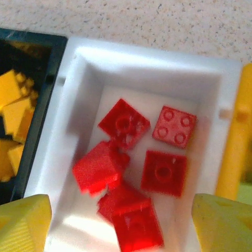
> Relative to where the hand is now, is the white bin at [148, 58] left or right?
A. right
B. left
A.
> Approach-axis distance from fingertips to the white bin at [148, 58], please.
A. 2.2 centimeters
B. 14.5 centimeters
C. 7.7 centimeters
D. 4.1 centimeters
C.
